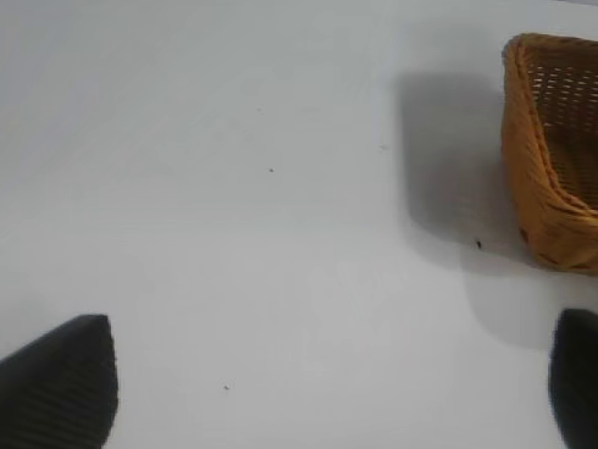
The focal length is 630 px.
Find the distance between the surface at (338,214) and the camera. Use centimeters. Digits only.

47.8

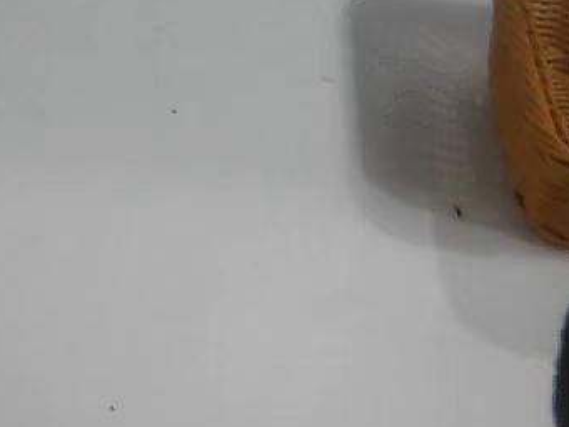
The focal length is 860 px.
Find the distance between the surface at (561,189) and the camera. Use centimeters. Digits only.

41.0

